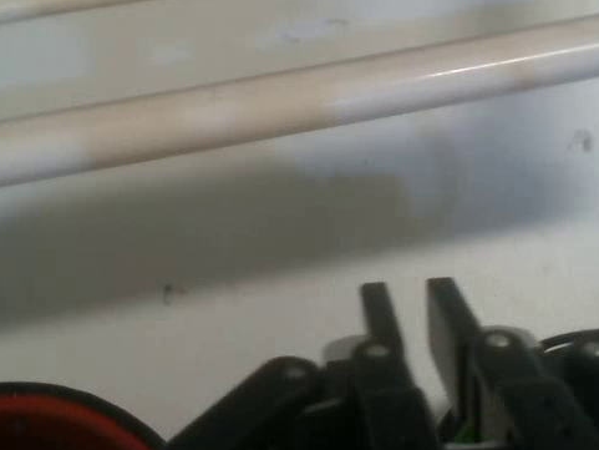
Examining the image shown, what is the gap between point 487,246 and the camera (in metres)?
0.344

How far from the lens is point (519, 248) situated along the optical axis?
1.127 feet

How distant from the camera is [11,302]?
0.332m

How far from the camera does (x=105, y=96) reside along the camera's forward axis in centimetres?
36.8

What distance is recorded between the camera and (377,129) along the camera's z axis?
14.22 inches

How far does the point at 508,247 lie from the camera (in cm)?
34.4

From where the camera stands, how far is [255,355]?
0.324 meters
